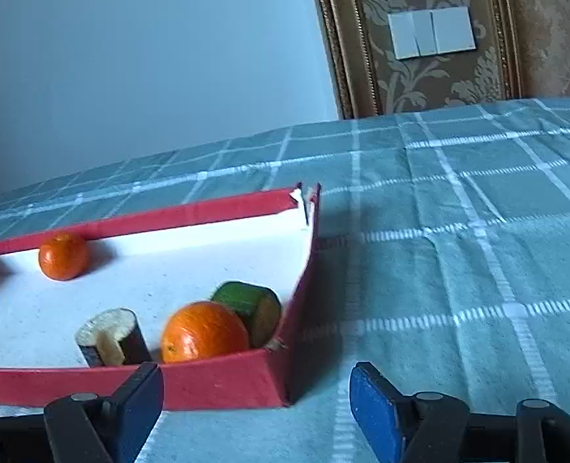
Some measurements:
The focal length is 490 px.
Along the camera's optical axis, how much farther is the green chunk at (251, 307) than the red tray at (224, 383)? Answer in a sentence.
Along the optical axis, the green chunk at (251, 307) is offset behind the red tray at (224, 383) by 3.6 centimeters.
What distance is there between the green chunk at (251, 307) and the spot at (357, 194)? Answer in a sentence.
Going straight from the green chunk at (251, 307) to the spot at (357, 194) covers 21.4 centimeters.
Tell me the distance from the viewpoint to the spot at (28, 357). Answer in a sentence.
The estimated depth of the spot at (28, 357) from the camera is 28.2 centimeters.
depth of the spot at (157, 301)
Answer in a sentence.
The spot at (157, 301) sits 32.1 centimeters from the camera.
Estimate the distance from the camera to the spot at (135, 99). Answer in a sentence.
The depth of the spot at (135, 99) is 91.4 centimeters.
What distance separates the spot at (357, 194) from the camera? Answer in a sentence.
The picture puts the spot at (357, 194) at a depth of 42.7 centimeters.
